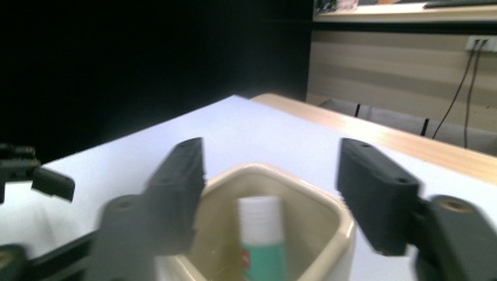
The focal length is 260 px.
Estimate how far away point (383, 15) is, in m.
1.23
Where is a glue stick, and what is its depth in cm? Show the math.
Position in the image: (261, 233)
Opposite edges: (241, 240), (283, 237)
Size in the image = √((283 - 241)² + (240 - 237)²) = 42 px
True size ≈ 2.3 cm
Distance = focal length × true size / size in the image = 260 × 2.3 / 42 = 14.2 cm
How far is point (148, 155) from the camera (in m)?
0.40
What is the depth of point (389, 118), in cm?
181.6
